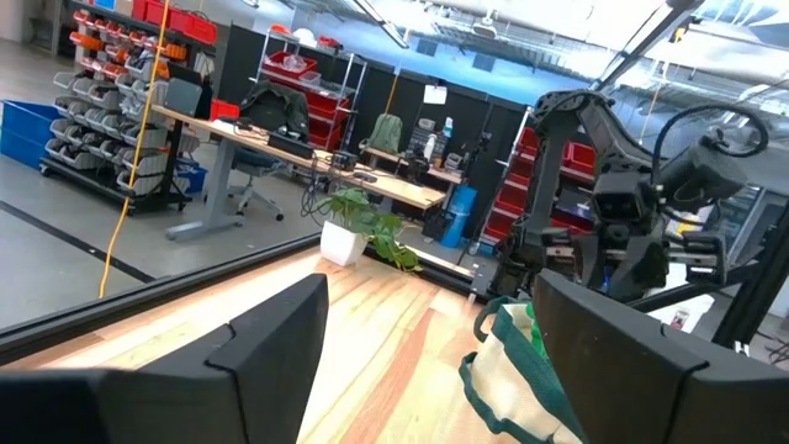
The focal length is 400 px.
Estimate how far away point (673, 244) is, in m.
0.41
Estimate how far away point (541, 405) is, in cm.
25.0
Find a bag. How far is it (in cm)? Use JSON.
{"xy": [385, 139], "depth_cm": 400.1}
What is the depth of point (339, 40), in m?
4.64
